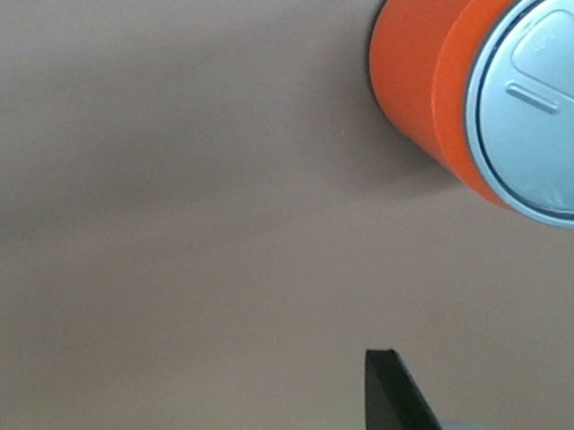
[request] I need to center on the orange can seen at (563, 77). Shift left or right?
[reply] I'd say right.
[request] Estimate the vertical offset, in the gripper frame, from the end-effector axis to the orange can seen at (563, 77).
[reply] It's 68 millimeters up in the gripper's frame.
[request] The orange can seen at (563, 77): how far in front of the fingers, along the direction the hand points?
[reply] Approximately 215 millimeters.
